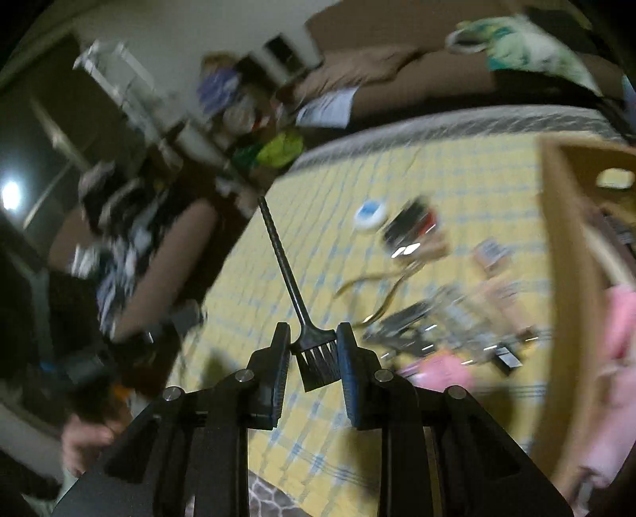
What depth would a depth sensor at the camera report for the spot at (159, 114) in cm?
about 125.4 centimeters
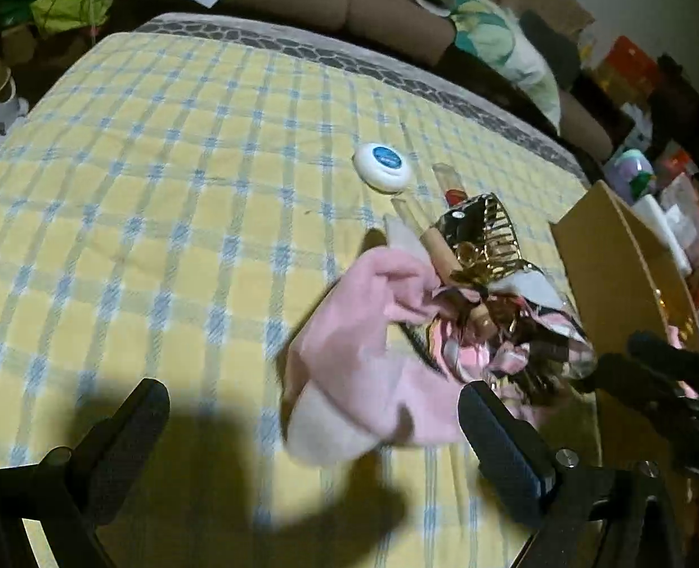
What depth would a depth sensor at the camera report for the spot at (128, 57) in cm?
about 24.0 centimeters
